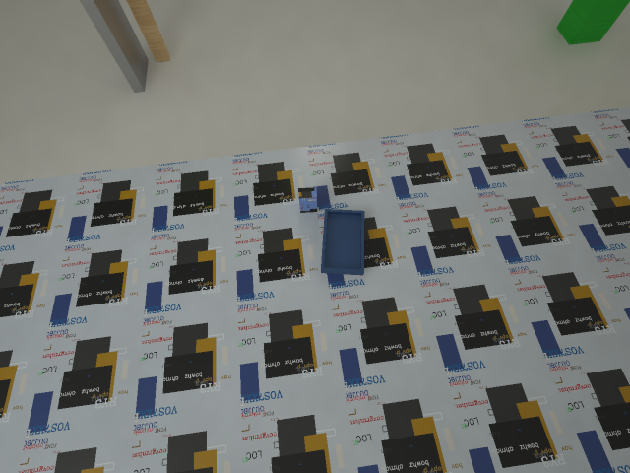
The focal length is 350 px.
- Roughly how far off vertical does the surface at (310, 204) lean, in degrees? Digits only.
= 0
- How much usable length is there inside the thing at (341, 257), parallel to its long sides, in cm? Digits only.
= 12
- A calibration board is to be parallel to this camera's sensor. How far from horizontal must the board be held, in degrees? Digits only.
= 27
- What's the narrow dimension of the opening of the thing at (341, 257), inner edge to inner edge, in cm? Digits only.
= 7
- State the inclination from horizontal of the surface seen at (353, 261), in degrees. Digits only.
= 0
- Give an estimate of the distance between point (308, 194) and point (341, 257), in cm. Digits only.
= 13
